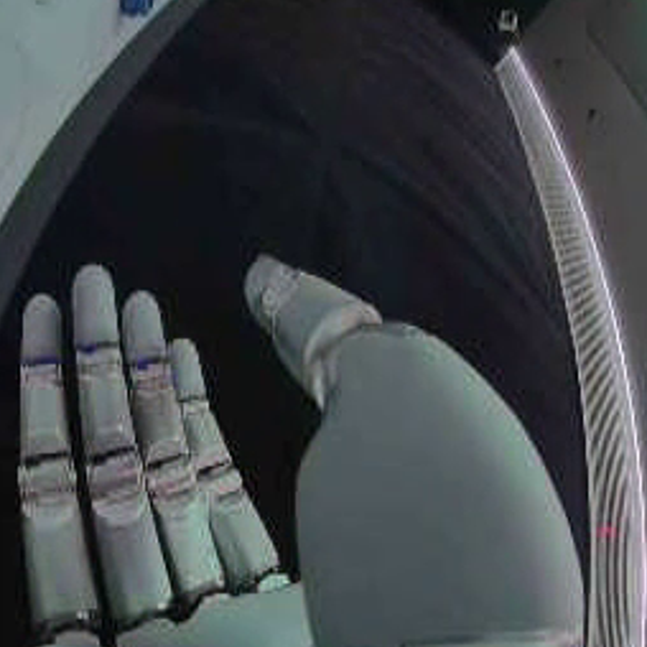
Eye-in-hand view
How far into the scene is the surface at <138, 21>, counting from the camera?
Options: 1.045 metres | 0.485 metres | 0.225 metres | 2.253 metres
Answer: 0.225 metres
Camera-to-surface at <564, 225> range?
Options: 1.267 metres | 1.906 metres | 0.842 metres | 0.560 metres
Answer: 1.906 metres
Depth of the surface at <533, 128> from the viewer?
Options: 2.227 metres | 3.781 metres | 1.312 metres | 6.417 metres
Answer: 2.227 metres
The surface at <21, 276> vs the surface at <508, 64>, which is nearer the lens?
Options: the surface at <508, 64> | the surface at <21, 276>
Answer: the surface at <21, 276>
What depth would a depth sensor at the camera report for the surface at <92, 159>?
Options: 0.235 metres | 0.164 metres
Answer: 0.235 metres
